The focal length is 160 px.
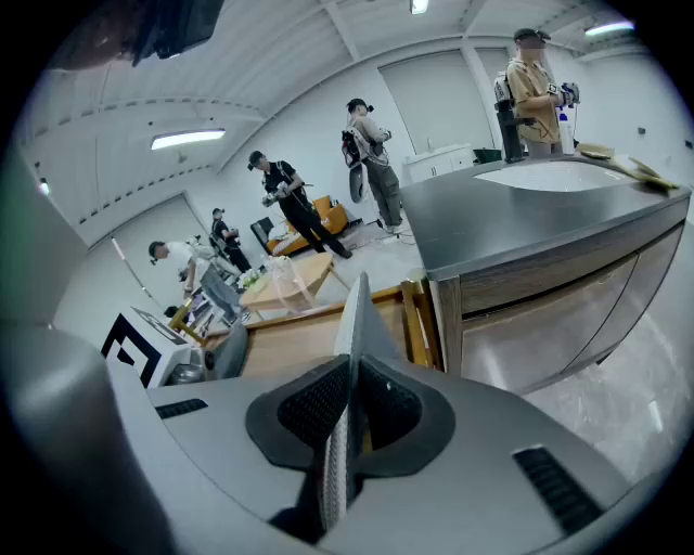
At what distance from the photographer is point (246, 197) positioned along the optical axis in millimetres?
3153

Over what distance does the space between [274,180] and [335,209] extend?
1348 millimetres

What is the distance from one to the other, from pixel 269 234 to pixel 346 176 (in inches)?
81.00

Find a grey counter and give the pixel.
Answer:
[519, 218]

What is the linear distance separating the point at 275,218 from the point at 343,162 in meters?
1.939

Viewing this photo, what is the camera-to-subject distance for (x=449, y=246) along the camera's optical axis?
135 mm

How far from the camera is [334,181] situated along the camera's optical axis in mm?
2740

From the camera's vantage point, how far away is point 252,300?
45.11 inches

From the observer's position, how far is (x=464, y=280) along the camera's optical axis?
4.72 inches

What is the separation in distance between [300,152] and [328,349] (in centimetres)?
342.0

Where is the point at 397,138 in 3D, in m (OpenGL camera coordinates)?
(0.670, 2.234, -2.127)

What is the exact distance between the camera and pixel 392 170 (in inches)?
62.42

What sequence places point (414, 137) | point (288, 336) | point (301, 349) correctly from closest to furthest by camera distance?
1. point (301, 349)
2. point (288, 336)
3. point (414, 137)

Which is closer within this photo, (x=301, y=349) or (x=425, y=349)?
(x=425, y=349)

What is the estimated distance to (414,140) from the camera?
2.100m

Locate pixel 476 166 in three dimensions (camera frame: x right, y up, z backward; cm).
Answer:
(38.1, 35.0, -38.8)

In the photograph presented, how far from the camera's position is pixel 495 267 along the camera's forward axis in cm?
10.7

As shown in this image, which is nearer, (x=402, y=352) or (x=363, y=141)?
(x=402, y=352)
